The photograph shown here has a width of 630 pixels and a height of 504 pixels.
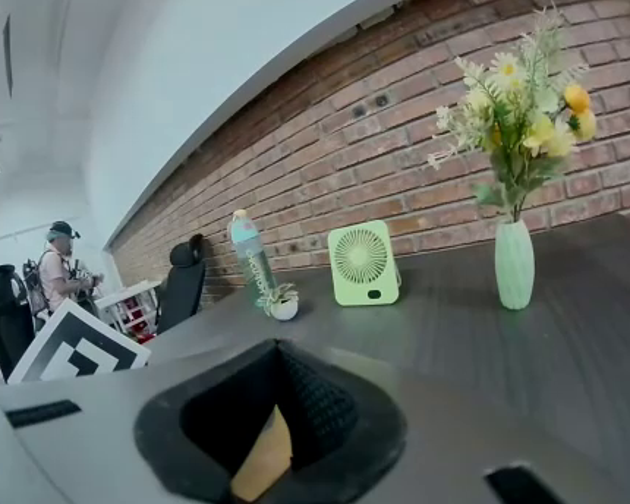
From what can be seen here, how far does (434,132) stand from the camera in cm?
50.8

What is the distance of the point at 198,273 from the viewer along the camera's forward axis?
38.14 inches

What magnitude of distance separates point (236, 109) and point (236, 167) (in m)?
0.253

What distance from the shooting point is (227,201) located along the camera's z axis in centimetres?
97.4

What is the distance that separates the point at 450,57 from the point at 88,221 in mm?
4900

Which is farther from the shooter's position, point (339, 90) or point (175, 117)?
point (175, 117)

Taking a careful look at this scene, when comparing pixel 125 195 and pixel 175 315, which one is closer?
pixel 175 315

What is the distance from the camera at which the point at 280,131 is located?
72.1 centimetres

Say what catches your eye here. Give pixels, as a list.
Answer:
- person [60,265]
- calculator [261,456]

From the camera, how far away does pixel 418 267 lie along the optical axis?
54.7cm

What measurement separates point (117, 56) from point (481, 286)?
8.314 feet

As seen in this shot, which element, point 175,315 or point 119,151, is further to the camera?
point 119,151

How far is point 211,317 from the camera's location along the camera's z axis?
0.617m

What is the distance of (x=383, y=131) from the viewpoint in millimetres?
569

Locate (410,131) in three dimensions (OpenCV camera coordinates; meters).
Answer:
(0.269, -0.320, 0.534)

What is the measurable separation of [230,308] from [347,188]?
1.742 ft

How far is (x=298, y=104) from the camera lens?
25.74 inches

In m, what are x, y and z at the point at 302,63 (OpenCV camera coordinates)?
(-0.022, -0.626, 0.590)
